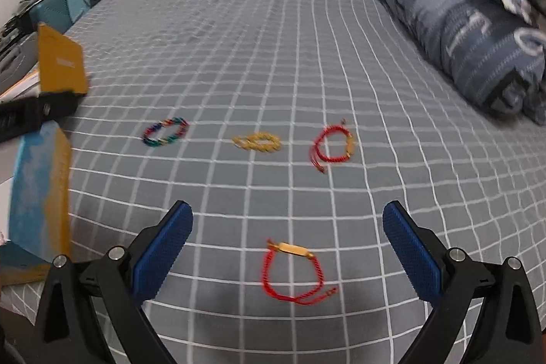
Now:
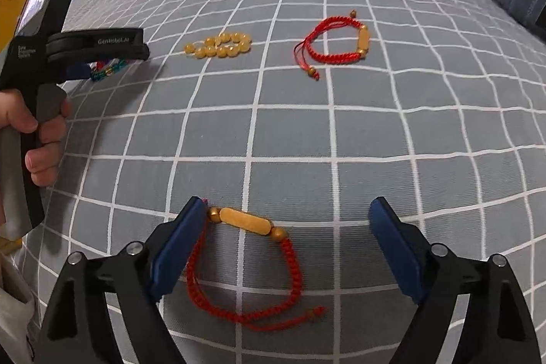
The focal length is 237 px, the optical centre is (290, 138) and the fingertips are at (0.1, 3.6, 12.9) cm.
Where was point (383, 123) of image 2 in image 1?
[360, 198]
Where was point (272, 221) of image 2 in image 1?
[306, 248]
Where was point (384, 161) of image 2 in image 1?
[361, 218]
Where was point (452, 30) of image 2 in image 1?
[409, 130]
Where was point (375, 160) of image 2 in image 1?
[356, 218]
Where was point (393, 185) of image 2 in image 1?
[365, 230]
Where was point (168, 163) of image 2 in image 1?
[240, 219]
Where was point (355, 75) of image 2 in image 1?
[344, 170]
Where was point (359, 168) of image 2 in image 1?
[348, 222]
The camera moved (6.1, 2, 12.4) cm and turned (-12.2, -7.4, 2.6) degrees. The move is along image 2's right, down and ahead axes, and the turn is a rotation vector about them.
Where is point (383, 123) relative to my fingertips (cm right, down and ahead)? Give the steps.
Same point in image 1: (360, 198)
Lens distortion: too large to triangulate
Depth by eye: about 14.5 cm
Right of the camera: about 6.0 cm
Down from the camera: about -1.0 cm
From the fingertips = (right, down, depth) - fingertips = (6.0, -1.0, 14.5) - (0.1, 3.6, 12.9) = (5.9, -4.6, 1.6) cm
Between the fingers? no
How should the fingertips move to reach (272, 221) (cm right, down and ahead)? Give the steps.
Same point in image 1: (306, 248)
Lens distortion: small
With the camera's turn undone = (306, 248) rotated by (12.2, 7.4, -2.6) degrees = (339, 191)
Disparity in x = 339 - 272 = 67 px
Pixels from centre = 339 - 290 = 49 px
Depth = (focal length * move right - pixels from centre * move ahead) / disparity = (237 * 6.1 - 49 * 12.4) / 67 = (1445.7 - 607.6) / 67 = 838.1 / 67 = 12.5 cm
Right of the camera: about -1.0 cm
Down from the camera: about 4.6 cm
From the fingertips = (right, down, depth) - fingertips = (-1.0, 4.6, 12.5) - (0.1, 3.6, 12.9) = (-1.1, 1.0, -0.4) cm
Between the fingers? yes
